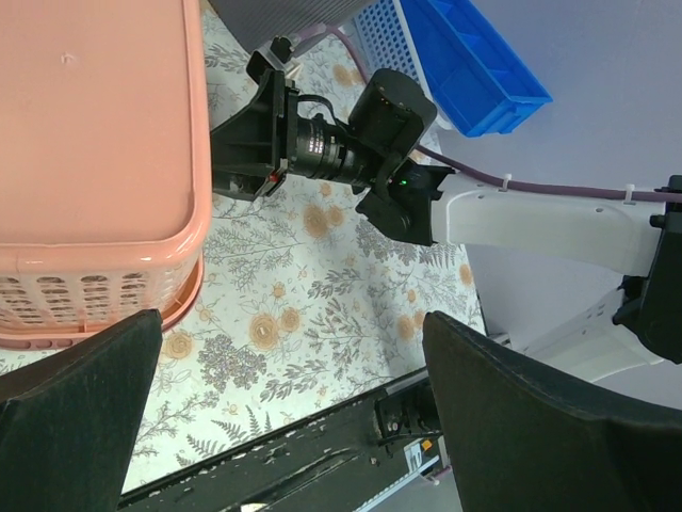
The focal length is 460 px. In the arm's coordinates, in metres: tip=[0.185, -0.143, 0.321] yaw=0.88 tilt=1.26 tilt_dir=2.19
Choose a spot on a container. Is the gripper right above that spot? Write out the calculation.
Container: at (50, 180)
Going straight down, the gripper lands at: (63, 369)
Offset right in the image ≈ -0.059 m
Offset up in the image ≈ 0.079 m
Image right, in the arm's axes = (cos(yaw), sin(yaw)) = (cos(0.88), sin(0.88)) = (0.637, 0.771)
Image up, in the arm's axes = (-sin(yaw), cos(yaw)) = (-0.771, 0.637)
Move = offset right × image right + offset up × image up = -0.059 × (0.637, 0.771) + 0.079 × (-0.771, 0.637) = (-0.098, 0.005) m
Goal = tip + move = (0.185, -0.143) + (-0.098, 0.005) = (0.087, -0.138) m
Length of the move = √((-0.098)² + 0.005²) = 0.098 m
Lined up (within 0.02 m)? 0.098 ≥ 0.02, so no
